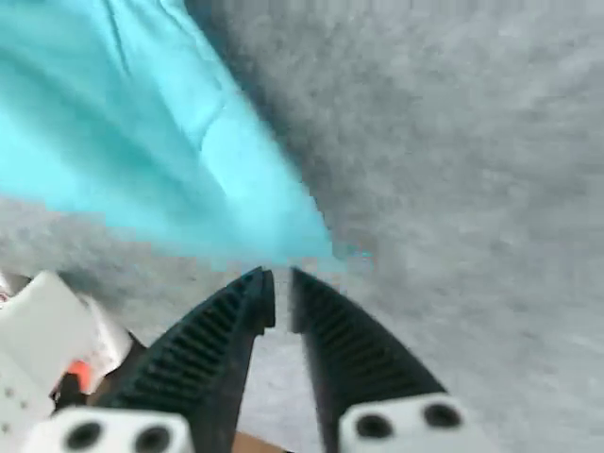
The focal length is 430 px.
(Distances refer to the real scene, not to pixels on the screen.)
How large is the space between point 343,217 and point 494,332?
0.102m

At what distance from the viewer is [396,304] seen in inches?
8.70

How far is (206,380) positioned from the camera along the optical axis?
88mm

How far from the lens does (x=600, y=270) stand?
196mm

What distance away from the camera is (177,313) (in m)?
0.244

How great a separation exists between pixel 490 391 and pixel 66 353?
0.230 metres

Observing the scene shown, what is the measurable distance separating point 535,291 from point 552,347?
1.55 inches

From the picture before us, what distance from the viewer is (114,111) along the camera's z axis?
0.172 meters

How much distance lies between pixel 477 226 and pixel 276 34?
0.119 metres

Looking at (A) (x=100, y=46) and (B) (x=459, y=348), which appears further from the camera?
(B) (x=459, y=348)

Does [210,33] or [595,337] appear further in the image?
[595,337]

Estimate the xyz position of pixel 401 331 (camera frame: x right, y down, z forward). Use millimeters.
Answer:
(56, 59, 230)

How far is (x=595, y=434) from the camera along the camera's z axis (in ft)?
0.814

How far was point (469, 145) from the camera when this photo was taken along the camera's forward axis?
17.6 centimetres

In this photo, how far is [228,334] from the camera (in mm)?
102

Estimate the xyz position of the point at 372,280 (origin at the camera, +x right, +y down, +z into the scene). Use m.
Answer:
(0.038, 0.030, 0.216)

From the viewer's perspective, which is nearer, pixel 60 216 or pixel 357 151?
pixel 357 151

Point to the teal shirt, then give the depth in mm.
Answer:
[123, 123], 173 mm
